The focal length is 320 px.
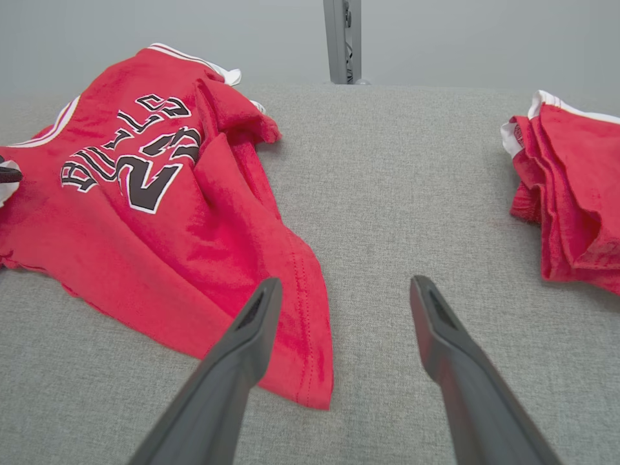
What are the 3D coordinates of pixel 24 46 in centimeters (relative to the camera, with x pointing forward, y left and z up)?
(72.5, 60.3, 39.2)

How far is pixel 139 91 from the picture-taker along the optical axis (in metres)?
0.353

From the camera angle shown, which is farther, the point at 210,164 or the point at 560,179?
the point at 210,164

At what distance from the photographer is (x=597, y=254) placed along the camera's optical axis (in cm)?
15.0

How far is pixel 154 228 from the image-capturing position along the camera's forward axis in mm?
220

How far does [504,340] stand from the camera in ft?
0.542

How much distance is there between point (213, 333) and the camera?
0.603 feet

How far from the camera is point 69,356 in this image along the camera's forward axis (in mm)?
198

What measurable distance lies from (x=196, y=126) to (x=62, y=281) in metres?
0.157

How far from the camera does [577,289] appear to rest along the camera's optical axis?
17.9 centimetres

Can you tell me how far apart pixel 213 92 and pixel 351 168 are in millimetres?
127

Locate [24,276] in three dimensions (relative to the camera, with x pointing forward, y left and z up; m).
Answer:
(0.239, 0.205, -0.032)

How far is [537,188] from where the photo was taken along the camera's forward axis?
0.637 feet

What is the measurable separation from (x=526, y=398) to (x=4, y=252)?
0.361m

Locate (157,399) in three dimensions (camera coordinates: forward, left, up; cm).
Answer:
(17.5, 8.4, -9.2)

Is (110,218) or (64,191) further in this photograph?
(64,191)

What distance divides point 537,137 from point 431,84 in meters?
0.505

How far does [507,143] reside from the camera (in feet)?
0.784

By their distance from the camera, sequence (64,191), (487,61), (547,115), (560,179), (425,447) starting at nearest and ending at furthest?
(425,447), (560,179), (547,115), (64,191), (487,61)

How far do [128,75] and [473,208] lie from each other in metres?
0.377

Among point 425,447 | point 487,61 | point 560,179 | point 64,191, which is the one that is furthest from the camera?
point 487,61

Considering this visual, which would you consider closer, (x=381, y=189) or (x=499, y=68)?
(x=381, y=189)

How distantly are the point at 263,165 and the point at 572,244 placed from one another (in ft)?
0.759
